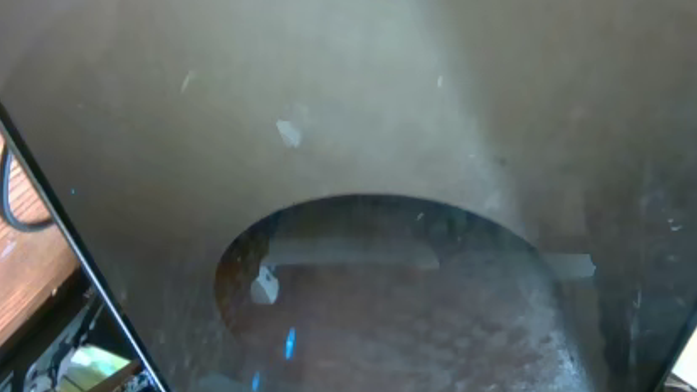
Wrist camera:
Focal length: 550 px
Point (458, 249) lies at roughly 66 mm from the camera.
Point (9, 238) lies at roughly 364 mm from the camera.
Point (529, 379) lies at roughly 80 mm from the camera.
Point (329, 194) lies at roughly 63 mm from the camera.
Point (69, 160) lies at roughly 65 mm from the camera.
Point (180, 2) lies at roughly 50 mm from the camera.
